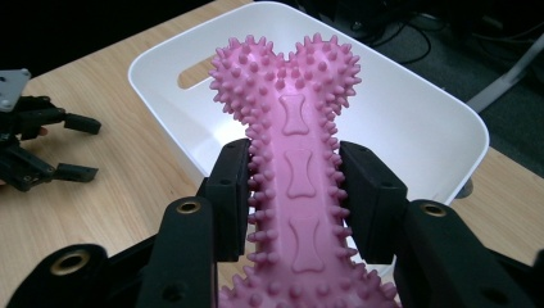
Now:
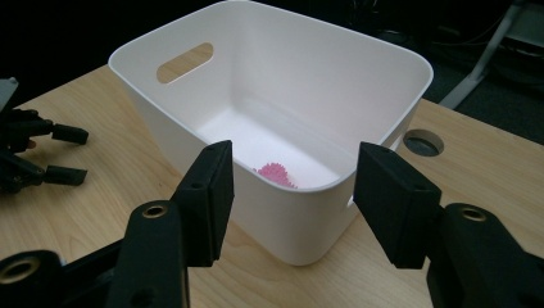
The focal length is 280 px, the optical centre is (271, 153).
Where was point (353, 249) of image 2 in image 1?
hidden
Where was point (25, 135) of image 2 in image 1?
[37, 124]
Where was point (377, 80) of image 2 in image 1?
[419, 125]
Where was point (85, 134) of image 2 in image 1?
[98, 124]
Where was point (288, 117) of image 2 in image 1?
hidden
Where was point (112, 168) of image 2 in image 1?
[123, 166]
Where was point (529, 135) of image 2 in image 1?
out of view
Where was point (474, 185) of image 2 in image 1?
[498, 238]
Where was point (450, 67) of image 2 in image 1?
[485, 64]
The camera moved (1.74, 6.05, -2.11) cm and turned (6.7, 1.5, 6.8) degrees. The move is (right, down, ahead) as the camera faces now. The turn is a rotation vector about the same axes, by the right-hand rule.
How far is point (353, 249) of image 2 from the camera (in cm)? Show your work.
In image 1: hidden, so can't triangulate
Estimated depth ≈ 27.5 cm
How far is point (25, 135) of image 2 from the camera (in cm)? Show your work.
In image 1: (37, 124)
Lens distortion: small
Corrected for the turn = (37, 124) rotated by (-6.7, -1.5, -6.8) degrees = (24, 185)
Parallax in y = 185 - 135 = 50 px
Pixels from centre = 185 - 153 = 32 px
Depth = (focal length * move down - pixels from centre * move ahead) / parallax = (280 * 6.05 - 32 * (-2.11)) / 50 = (1694 - (-67.52)) / 50 = 1761.52 / 50 = 35.2 cm
